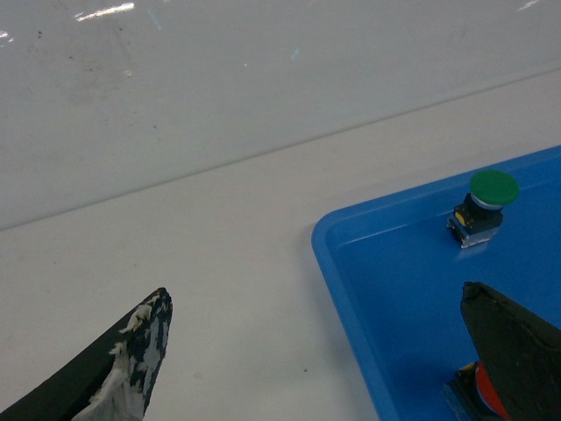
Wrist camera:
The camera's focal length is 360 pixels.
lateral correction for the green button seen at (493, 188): Right.
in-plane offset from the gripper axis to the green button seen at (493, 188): Right: 6.4 inches, down: 2.2 inches.
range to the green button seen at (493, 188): 11.6 inches.
